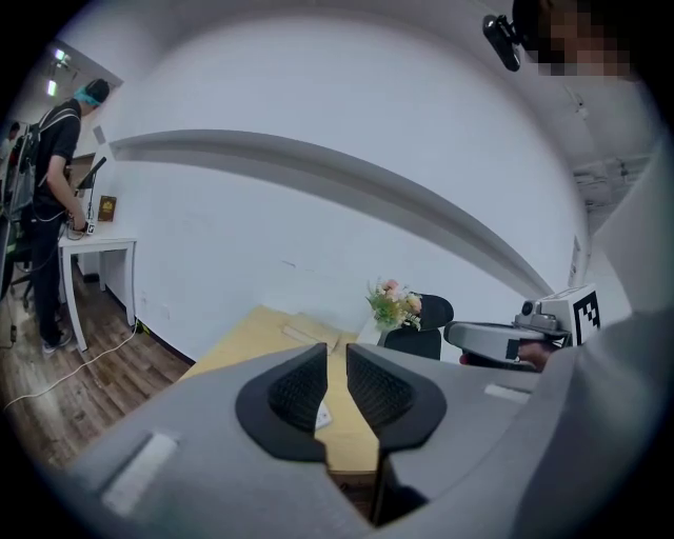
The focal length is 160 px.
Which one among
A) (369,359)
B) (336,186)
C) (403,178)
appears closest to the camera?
(369,359)

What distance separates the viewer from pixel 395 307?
48.5 cm

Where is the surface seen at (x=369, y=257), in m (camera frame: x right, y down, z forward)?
(0.160, -0.049, 0.771)

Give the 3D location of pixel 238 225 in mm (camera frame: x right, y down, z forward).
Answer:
(-507, -216, 734)

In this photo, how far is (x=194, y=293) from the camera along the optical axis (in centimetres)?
77.1

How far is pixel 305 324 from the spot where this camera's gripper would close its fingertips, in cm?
61.2

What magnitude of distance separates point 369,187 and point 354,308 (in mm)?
615

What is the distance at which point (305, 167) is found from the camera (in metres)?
0.708

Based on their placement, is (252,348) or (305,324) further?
(305,324)

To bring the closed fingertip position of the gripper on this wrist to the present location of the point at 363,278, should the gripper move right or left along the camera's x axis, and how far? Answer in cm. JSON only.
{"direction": "right", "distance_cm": 12.8}

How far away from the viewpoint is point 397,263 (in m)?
0.778

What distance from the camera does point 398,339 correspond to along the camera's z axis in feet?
2.042

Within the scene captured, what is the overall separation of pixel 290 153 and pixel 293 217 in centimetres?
32.2

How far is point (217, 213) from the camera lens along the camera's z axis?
0.722 m

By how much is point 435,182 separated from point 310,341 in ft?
2.774

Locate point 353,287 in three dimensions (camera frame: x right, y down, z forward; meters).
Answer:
(0.084, 0.103, 0.786)

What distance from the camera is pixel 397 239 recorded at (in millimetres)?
764

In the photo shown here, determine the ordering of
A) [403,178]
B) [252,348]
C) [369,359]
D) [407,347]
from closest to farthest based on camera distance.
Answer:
1. [369,359]
2. [252,348]
3. [403,178]
4. [407,347]

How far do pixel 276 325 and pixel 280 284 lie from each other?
20.8 centimetres

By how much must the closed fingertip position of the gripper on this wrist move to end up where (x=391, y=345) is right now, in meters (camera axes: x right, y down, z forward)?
(0.210, 0.261, 0.469)

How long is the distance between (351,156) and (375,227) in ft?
1.129

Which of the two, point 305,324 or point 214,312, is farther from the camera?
point 214,312

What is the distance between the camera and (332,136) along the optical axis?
0.538 m

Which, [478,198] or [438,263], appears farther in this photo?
[438,263]

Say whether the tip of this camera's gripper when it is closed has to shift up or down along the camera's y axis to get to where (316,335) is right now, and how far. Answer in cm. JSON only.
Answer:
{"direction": "down", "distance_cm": 22.5}

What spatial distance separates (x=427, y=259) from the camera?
780mm

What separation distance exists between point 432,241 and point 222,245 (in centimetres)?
112.1
